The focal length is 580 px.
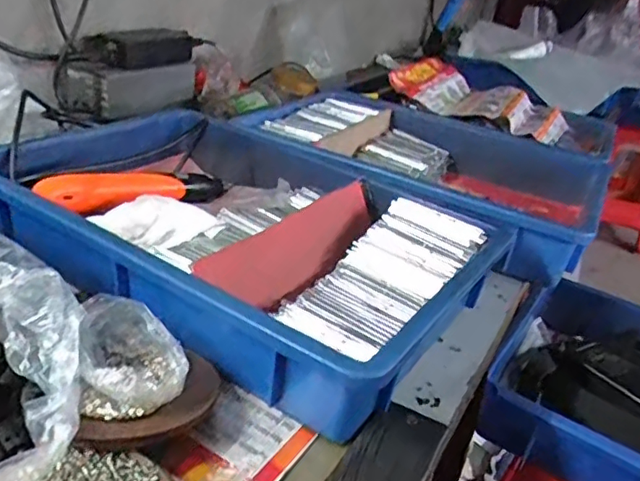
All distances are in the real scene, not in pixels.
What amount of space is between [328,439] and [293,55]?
878 millimetres

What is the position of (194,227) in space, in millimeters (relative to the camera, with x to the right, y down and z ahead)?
(-115, -12, 532)

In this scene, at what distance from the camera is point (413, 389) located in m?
0.443

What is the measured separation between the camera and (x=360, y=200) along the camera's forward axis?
0.589 metres

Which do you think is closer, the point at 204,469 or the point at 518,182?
the point at 204,469

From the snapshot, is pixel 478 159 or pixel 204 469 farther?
pixel 478 159

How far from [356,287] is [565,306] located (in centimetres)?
41.3

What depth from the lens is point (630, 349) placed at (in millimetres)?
732

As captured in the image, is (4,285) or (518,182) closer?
(4,285)

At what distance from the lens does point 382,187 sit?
0.607 m

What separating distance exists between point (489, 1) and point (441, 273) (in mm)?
2532

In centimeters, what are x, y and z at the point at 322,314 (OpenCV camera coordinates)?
(0.2, 5.7, 44.4)

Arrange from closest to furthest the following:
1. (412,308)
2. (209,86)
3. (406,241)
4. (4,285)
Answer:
(4,285) → (412,308) → (406,241) → (209,86)

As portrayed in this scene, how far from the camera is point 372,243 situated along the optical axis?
52.2cm

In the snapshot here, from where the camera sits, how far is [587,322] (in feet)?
2.511

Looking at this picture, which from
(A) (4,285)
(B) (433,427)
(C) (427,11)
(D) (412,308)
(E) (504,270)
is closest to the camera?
(A) (4,285)

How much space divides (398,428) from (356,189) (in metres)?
0.268

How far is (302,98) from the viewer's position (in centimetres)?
90.6

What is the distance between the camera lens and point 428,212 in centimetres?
56.9

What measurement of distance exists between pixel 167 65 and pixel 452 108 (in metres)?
0.473

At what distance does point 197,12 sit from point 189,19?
24 millimetres

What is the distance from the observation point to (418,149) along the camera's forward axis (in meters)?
0.838

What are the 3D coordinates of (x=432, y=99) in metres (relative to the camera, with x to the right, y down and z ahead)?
(0.189, -0.237, 0.973)
